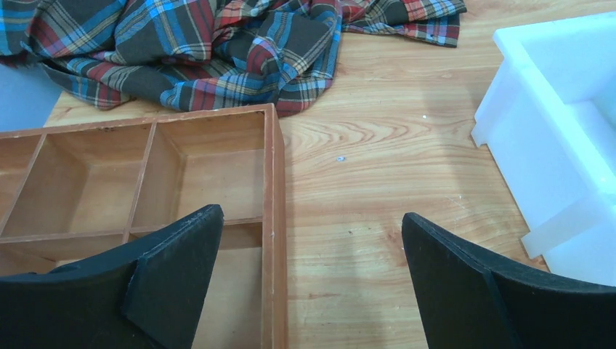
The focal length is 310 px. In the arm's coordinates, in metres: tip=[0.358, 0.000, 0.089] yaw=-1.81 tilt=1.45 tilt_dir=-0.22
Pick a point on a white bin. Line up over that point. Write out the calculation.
White bin: at (546, 112)
Where the gripper would land: (324, 266)
Offset right in the image: about 0.127 m
Offset up in the image: about 0.059 m
Image right, in the arm's axes = (cos(yaw), sin(yaw)) = (cos(-1.81), sin(-1.81)) = (-0.237, -0.972)
Image up, in the arm's axes = (-sin(yaw), cos(yaw)) = (0.972, -0.237)
Move = offset right * image right + offset up * image up = 0.127 * (-0.237, -0.972) + 0.059 * (0.972, -0.237) = (0.027, -0.137) m
Target = tip + move = (0.358, 0.000) + (0.027, -0.137) = (0.385, -0.137) m
Length of the move = sqrt(0.027^2 + (-0.137)^2) = 0.140 m
Lined up already (within 0.02 m)? 0.140 >= 0.02, so no
